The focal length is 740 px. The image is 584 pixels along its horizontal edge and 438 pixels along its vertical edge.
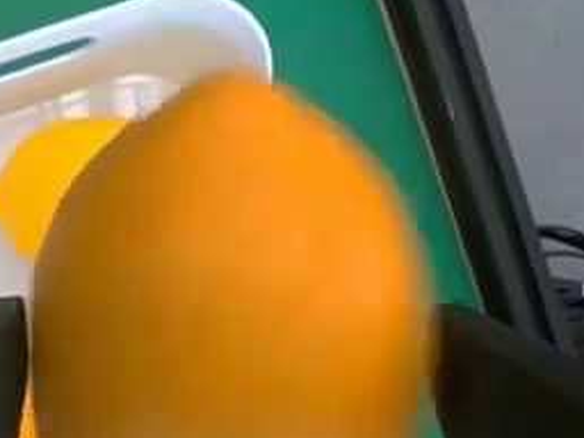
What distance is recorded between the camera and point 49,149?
0.20 metres

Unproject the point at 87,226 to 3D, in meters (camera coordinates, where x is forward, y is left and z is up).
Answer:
(0.098, 0.028, -0.001)

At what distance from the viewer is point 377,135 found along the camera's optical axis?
0.29 metres

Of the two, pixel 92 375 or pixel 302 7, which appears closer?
pixel 92 375

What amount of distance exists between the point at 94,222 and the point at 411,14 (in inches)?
8.04

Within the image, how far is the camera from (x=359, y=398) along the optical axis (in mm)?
95

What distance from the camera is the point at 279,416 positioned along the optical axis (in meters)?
0.09

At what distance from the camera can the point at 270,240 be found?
9.3 centimetres

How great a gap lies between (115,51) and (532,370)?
144 millimetres

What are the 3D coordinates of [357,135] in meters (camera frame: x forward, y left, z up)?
(0.284, -0.023, 0.032)

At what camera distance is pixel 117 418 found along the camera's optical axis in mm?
95

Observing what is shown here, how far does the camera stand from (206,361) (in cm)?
9.2

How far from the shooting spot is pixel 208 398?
3.62 inches

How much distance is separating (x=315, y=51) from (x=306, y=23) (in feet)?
0.04

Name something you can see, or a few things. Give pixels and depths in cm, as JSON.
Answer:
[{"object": "orange fruit", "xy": [229, 306], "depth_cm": 9.1}]

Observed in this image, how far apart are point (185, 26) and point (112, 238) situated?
100 millimetres

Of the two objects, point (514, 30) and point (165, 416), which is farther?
point (514, 30)

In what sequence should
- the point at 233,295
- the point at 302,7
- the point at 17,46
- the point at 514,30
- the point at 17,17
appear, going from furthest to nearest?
the point at 514,30
the point at 302,7
the point at 17,17
the point at 17,46
the point at 233,295
